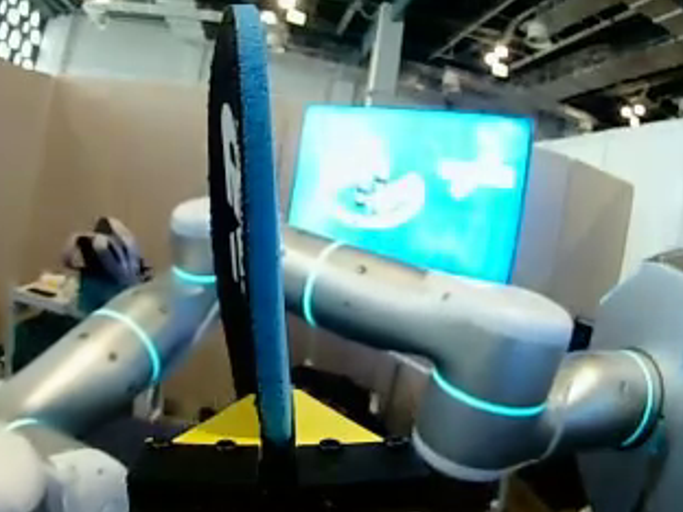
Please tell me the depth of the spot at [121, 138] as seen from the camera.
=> 2.32 meters
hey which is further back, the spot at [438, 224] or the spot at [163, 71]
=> the spot at [163, 71]
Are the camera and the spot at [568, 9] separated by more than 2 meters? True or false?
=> true
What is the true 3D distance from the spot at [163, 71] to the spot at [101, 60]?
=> 1.10 meters
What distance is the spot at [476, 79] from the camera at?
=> 6.92 meters
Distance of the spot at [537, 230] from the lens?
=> 2.35 meters
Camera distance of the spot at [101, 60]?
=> 6.30 meters
